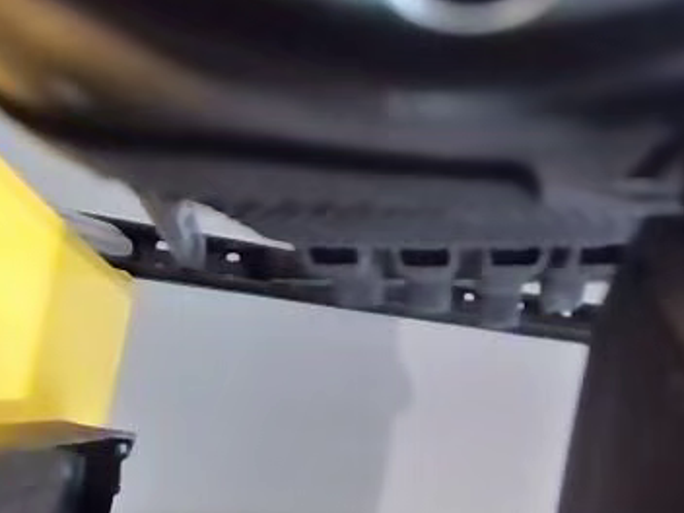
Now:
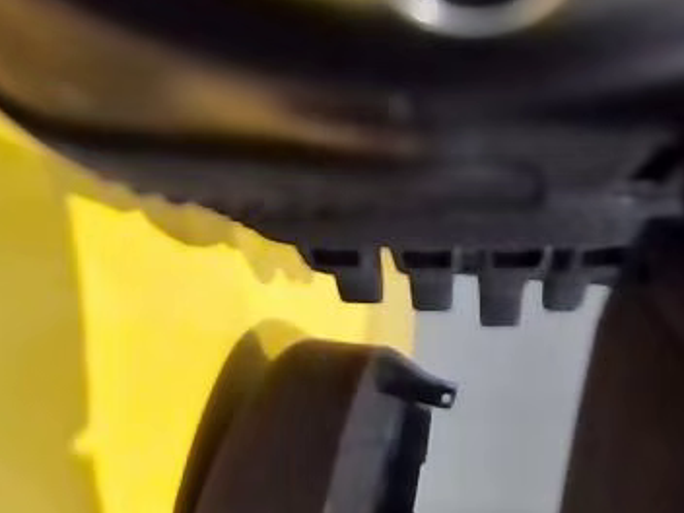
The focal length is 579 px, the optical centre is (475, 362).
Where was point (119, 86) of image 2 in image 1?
on the gripper
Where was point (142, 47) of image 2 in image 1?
on the gripper
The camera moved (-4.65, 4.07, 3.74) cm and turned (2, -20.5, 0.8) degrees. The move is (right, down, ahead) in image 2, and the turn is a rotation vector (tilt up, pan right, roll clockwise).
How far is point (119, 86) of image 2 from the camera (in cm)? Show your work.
Match in image 1: it moves with the camera, so can't triangulate
Depth ≈ 5.0 cm
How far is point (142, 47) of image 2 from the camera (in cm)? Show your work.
Match in image 1: it moves with the camera, so can't triangulate
Depth ≈ 4.6 cm
